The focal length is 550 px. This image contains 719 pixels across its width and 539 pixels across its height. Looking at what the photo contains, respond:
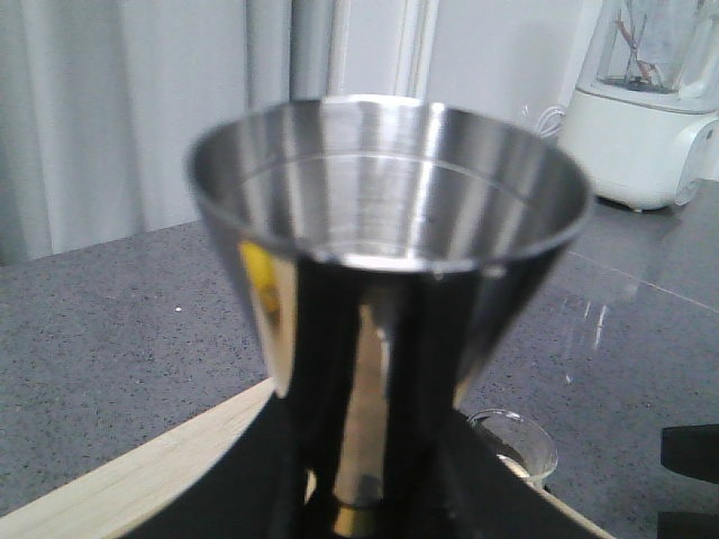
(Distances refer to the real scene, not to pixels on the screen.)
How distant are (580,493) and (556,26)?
0.922m

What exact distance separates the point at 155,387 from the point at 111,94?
319mm

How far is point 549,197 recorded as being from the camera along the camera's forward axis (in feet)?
0.272

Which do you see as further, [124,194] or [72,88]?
[124,194]

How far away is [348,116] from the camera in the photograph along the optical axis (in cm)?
9.7

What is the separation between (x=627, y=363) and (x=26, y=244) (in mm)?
602

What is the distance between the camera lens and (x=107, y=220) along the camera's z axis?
613mm

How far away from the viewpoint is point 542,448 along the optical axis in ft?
1.014

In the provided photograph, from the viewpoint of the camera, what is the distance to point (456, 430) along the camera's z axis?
0.271 feet

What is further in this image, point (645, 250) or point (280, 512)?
point (645, 250)

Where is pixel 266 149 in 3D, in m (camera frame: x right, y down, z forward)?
(-0.015, -0.016, 0.090)

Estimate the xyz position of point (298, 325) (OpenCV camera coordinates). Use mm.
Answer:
(-7, 9, 61)

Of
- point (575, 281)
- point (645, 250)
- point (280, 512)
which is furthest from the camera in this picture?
point (645, 250)

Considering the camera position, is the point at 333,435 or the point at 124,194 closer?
the point at 333,435

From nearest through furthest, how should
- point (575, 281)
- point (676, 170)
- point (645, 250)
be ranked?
point (575, 281), point (645, 250), point (676, 170)

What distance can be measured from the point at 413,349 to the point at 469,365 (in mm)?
11

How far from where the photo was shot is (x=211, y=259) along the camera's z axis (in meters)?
0.604

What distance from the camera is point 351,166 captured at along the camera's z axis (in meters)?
0.101

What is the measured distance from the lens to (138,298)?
524 mm

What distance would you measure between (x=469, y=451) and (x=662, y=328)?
22.83 inches

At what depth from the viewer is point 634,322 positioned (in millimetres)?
576

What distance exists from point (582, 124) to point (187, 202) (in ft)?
2.016

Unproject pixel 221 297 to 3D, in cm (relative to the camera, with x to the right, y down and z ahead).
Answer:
(-13.5, 4.9, 54.1)
